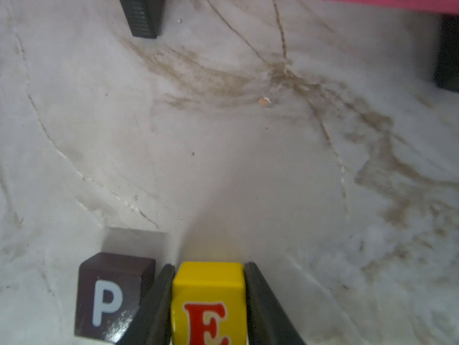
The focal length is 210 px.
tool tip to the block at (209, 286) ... 0.7in.
